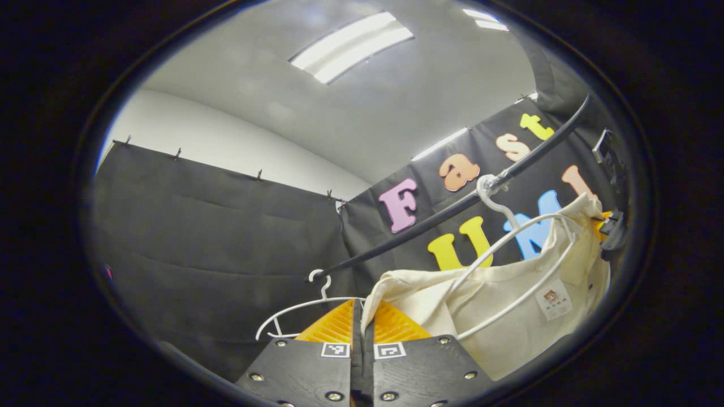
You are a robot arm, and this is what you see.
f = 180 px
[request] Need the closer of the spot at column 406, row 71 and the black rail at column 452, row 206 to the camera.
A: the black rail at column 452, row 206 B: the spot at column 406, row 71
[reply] A: the black rail at column 452, row 206
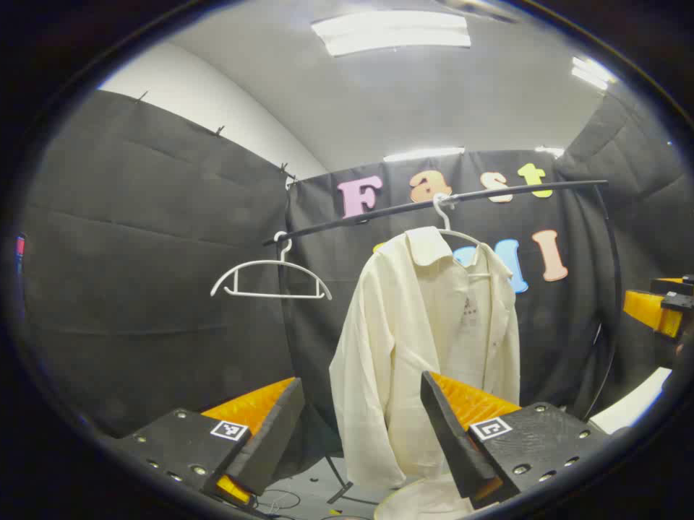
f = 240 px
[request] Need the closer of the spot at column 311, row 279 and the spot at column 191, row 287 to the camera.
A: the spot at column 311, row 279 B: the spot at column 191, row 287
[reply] B: the spot at column 191, row 287
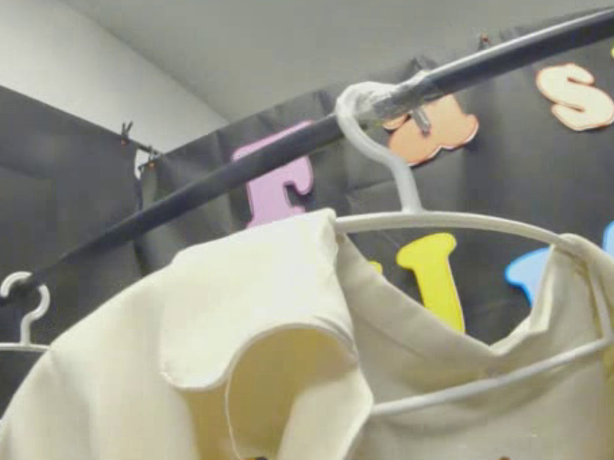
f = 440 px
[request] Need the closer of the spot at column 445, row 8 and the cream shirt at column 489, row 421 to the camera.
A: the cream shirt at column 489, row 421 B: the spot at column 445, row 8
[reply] A: the cream shirt at column 489, row 421
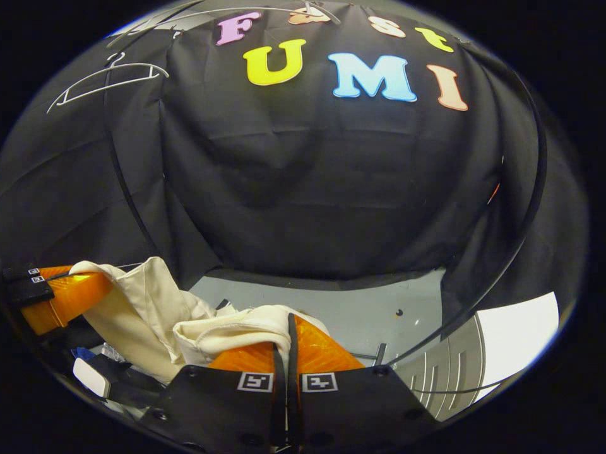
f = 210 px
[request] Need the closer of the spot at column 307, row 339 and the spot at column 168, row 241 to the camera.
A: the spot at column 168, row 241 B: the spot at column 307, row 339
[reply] B: the spot at column 307, row 339
